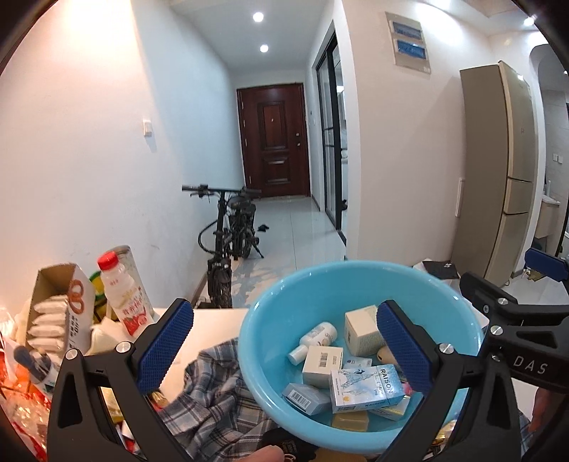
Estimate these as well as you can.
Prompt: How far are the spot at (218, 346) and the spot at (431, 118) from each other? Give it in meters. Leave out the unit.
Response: 1.717

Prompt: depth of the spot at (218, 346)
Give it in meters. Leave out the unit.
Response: 0.305

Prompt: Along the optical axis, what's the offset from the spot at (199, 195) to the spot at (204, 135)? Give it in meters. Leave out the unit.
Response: 0.690

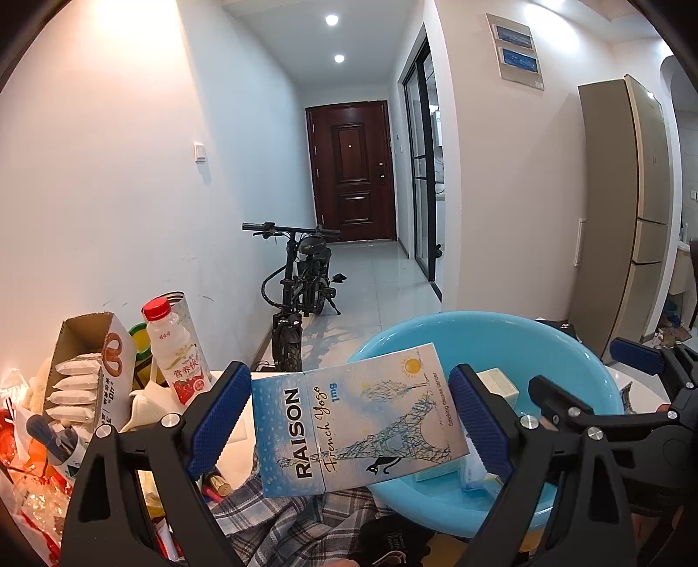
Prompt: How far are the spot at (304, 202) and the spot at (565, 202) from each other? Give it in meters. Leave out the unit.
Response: 2.711

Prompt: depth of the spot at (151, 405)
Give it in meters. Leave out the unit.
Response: 0.257

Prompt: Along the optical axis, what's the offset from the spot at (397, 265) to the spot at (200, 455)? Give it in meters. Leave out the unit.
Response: -2.957

